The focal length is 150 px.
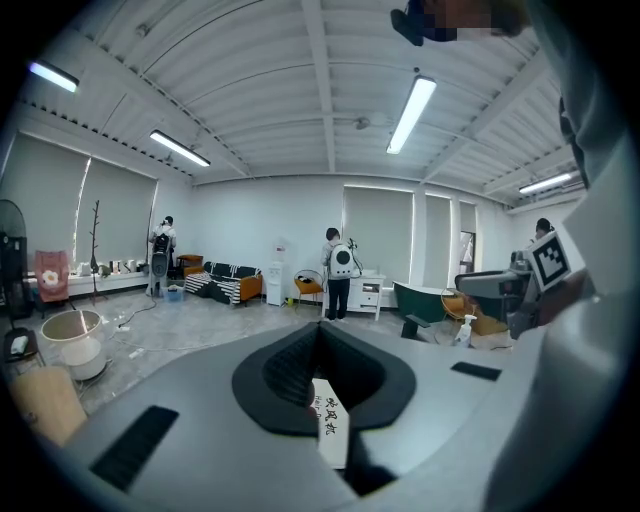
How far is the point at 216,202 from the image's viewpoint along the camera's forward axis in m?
3.156

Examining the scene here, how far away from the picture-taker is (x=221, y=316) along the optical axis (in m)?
1.982

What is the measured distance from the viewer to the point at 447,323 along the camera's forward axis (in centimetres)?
199.7

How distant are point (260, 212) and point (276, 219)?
40.8 cm

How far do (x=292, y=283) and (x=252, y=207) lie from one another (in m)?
1.843

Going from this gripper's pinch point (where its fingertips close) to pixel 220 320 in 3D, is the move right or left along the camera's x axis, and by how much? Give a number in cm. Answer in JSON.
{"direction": "left", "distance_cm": 141.1}

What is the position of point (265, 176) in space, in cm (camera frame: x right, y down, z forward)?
(-112.9, -163.3, 302.3)

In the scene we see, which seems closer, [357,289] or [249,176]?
[357,289]

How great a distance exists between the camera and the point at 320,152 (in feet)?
7.759

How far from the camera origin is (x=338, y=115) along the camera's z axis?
1.378 meters

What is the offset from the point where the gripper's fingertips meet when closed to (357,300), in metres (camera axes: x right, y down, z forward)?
(0.664, 0.776, 2.265)

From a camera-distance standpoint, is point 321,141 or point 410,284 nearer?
point 321,141

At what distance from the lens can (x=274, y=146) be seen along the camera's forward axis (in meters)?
2.210

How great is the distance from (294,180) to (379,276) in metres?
2.511

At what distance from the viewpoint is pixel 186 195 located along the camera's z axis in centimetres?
304.3

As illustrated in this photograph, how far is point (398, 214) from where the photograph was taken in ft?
9.357

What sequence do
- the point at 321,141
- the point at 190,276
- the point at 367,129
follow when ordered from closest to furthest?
the point at 367,129
the point at 321,141
the point at 190,276

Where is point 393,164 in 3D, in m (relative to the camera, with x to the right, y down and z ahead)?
(1.471, -1.657, 2.478)

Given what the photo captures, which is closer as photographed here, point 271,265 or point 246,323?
point 246,323

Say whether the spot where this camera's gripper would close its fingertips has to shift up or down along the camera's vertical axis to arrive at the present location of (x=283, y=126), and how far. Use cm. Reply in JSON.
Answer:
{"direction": "up", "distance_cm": 180.0}

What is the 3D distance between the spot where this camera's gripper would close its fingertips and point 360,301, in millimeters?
2499

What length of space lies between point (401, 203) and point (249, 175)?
10.780 ft

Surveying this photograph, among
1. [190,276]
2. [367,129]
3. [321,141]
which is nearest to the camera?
[367,129]

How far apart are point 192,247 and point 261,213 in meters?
2.164

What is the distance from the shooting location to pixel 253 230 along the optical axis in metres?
3.050

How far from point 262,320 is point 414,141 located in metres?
3.588

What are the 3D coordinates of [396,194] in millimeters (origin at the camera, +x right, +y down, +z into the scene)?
(1682, -1187, 2857)
